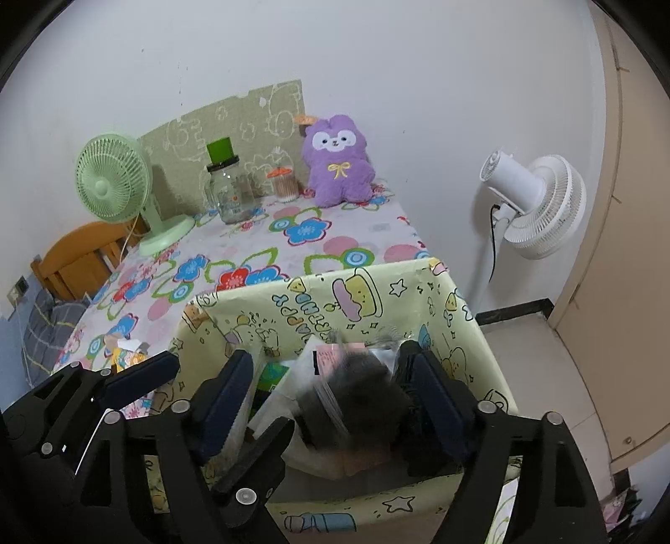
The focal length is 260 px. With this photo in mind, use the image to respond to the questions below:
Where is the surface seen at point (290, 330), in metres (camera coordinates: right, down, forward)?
(-0.033, 0.034, 0.201)

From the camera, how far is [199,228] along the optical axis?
22.00 inches

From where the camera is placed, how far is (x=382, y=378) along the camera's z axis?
0.147 meters

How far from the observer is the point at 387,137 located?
0.547 m

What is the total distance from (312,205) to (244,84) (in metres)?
0.353

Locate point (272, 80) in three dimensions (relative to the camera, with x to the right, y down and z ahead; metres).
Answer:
(-0.138, -0.475, 0.441)

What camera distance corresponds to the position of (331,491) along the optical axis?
0.143 m

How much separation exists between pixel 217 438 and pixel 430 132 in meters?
0.699

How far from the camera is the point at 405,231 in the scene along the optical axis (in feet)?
1.303

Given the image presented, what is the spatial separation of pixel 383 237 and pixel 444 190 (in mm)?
386

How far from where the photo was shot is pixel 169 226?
55.6 cm

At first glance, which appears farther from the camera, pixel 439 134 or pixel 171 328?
pixel 439 134

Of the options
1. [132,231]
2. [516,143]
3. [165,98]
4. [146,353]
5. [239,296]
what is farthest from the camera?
[132,231]

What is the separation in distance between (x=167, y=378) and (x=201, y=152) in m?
0.624

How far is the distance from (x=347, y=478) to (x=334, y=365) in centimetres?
8.9

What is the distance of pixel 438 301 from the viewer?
168mm

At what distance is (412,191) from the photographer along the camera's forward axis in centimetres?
64.1

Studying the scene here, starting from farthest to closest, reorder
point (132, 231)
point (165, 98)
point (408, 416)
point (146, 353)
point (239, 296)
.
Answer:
point (132, 231), point (165, 98), point (146, 353), point (239, 296), point (408, 416)

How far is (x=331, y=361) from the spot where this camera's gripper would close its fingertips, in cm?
4.2

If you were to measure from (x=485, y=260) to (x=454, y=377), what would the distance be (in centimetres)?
81.5

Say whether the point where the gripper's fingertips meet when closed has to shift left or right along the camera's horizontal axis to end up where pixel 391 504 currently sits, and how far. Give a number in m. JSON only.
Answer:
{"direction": "right", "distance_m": 0.022}

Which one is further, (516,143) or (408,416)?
(516,143)

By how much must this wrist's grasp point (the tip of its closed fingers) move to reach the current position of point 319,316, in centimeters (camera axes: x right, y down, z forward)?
(-1.2, -1.4, 6.7)

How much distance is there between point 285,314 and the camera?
0.191 m

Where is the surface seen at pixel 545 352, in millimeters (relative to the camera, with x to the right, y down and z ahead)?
(999, 308, 875)

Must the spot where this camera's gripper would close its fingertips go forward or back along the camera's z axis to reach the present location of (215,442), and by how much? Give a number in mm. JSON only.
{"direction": "back", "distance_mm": 65}

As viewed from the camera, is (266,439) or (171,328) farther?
(171,328)
